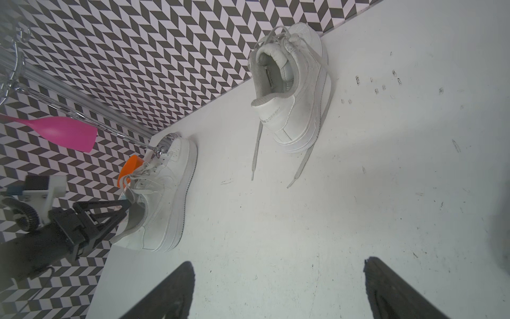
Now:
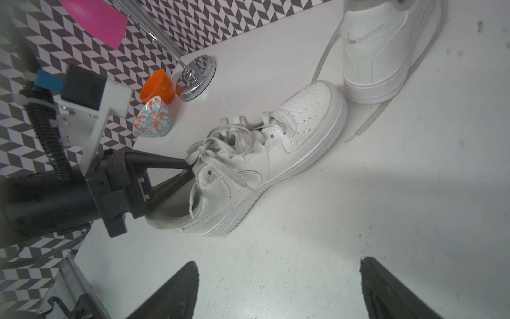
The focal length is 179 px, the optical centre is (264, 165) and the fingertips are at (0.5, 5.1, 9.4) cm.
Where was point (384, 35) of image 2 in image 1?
[282, 114]
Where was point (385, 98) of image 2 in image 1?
[307, 146]
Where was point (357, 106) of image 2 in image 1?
[291, 156]
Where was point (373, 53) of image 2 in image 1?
[280, 125]
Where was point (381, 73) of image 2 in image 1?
[295, 133]
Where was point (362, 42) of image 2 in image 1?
[269, 121]
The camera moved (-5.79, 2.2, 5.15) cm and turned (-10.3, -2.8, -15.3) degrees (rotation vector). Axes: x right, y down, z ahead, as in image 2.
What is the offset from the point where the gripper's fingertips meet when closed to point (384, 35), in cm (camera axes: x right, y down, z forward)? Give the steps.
Match in image 1: (282, 114)
Lens distortion: small
Without the rotation = (282, 114) rotated by (10.3, 2.8, 15.3) degrees = (311, 85)
Parallax in x = 311 − 384 = -73 px
Pixels from centre = 311 − 264 = 47 px
Depth = (focal length × move right − pixels from centre × move ahead) / parallax = (179 × (-5.79) − 47 × 5.15) / (-73) = (-1036.41 − 242.05) / (-73) = -1278.46 / (-73) = 17.5 cm
Right of the camera ≈ 11.7 cm
Down from the camera ≈ -11.9 cm
From the fingertips = (right, down, depth) − fingertips = (11.7, -11.9, 17.5) − (0.5, 5.1, 9.4) = (11.2, -17.0, 8.1) cm
Between the fingers? no
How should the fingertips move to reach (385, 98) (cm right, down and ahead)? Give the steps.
Match in image 1: (307, 146)
Lens distortion: small
Without the rotation = (307, 146) rotated by (10.3, 2.8, 15.3) degrees = (326, 126)
Parallax in x = 326 − 385 = -59 px
Pixels from centre = 326 − 264 = 62 px
Depth = (focal length × move right − pixels from centre × move ahead) / parallax = (179 × (-5.79) − 62 × 5.15) / (-59) = (-1036.41 − 319.3) / (-59) = -1355.71 / (-59) = 23.0 cm
Right of the camera ≈ 15.4 cm
Down from the camera ≈ -8.1 cm
From the fingertips = (right, down, depth) − fingertips = (15.4, -8.1, 23.0) − (0.5, 5.1, 9.4) = (14.9, -13.2, 13.6) cm
Between the fingers? no
